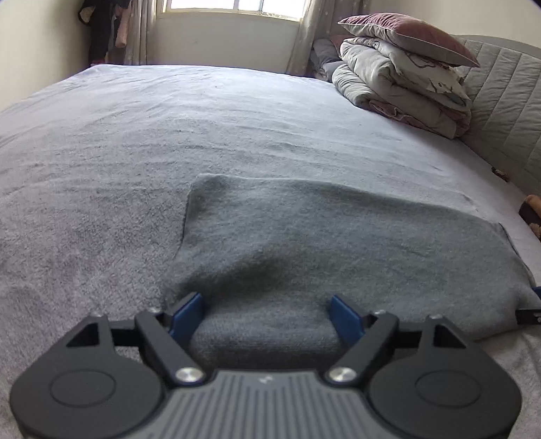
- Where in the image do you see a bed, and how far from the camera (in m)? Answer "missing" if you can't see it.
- (127, 129), 0.37 meters
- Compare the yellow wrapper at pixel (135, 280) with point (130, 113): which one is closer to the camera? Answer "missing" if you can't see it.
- missing
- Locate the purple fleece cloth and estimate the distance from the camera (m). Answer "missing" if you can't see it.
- missing
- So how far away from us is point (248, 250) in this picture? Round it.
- about 0.17 meters
